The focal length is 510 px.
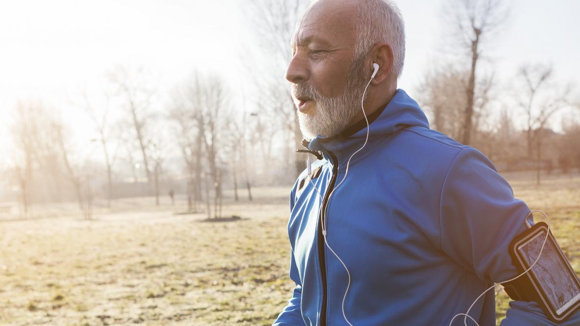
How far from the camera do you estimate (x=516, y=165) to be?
6556 cm

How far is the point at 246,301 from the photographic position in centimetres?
752

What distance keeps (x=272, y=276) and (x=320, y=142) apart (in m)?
7.87

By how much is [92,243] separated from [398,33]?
17.1 m

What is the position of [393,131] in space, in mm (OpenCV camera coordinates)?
(312, -95, 1528)

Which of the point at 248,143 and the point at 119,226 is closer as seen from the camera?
the point at 119,226

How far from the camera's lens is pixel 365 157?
1.57m

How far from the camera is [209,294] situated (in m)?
8.21

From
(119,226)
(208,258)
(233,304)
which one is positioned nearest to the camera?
(233,304)

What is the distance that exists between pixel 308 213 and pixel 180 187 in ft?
242

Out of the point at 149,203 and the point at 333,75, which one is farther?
the point at 149,203

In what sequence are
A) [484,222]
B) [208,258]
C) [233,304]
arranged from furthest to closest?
[208,258], [233,304], [484,222]

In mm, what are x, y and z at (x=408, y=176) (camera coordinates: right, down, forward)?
(326, 36, 1392)

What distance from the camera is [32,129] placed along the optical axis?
191ft

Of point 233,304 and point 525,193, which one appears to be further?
point 525,193

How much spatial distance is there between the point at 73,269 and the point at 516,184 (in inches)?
1387

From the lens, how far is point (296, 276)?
196 cm

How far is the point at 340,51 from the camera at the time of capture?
1583 mm

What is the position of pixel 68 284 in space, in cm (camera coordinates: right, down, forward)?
(-414, 229, 990)

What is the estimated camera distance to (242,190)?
57.3 metres

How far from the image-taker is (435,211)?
4.42ft

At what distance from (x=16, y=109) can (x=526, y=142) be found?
63837mm

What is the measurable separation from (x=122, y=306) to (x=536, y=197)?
21.4 metres
